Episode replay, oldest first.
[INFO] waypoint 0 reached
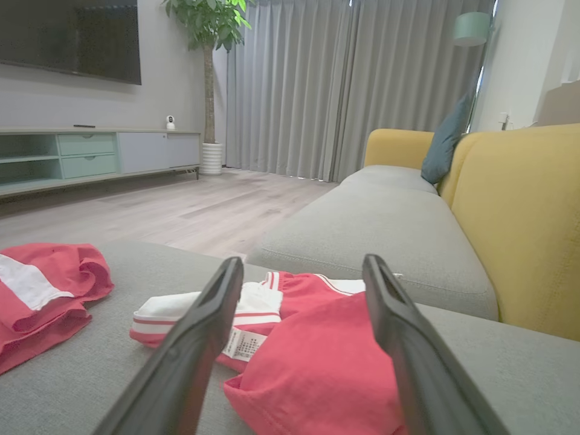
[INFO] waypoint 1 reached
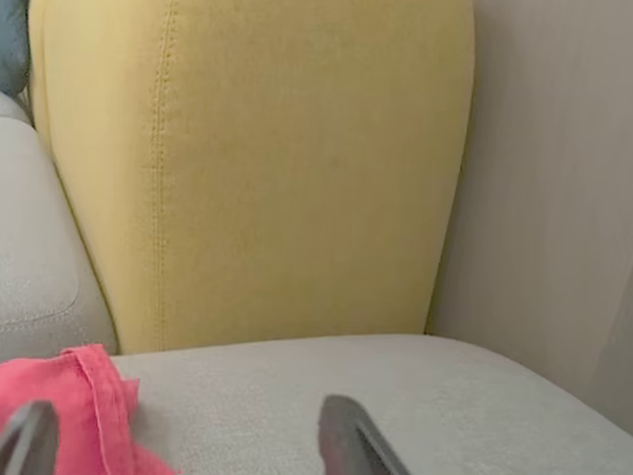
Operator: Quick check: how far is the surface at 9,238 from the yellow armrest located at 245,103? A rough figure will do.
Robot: 0.4 m
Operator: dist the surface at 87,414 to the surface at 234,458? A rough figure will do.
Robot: 0.1 m
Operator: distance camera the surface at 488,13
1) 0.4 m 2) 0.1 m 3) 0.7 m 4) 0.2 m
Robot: 3
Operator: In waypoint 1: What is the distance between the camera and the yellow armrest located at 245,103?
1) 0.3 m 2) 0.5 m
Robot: 2
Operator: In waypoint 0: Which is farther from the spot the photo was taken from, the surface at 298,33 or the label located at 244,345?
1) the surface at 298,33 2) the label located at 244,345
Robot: 1
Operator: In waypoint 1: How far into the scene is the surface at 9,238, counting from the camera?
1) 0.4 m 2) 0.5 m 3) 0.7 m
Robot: 3
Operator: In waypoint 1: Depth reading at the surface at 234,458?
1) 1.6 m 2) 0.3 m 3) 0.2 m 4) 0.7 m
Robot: 2
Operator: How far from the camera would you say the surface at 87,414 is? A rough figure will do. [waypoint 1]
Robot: 0.3 m
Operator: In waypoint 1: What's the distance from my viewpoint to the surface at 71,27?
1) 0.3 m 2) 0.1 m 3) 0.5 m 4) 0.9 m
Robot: 4
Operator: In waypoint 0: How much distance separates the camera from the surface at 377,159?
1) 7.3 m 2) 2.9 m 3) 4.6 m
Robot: 2
